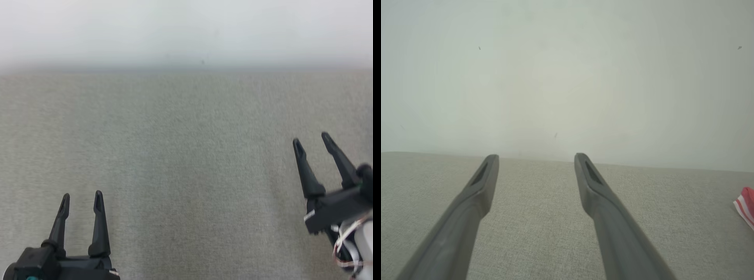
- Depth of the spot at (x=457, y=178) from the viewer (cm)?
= 35.8
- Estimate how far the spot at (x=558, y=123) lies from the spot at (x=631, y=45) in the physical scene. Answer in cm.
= 24.3
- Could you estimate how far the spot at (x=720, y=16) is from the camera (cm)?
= 40.0
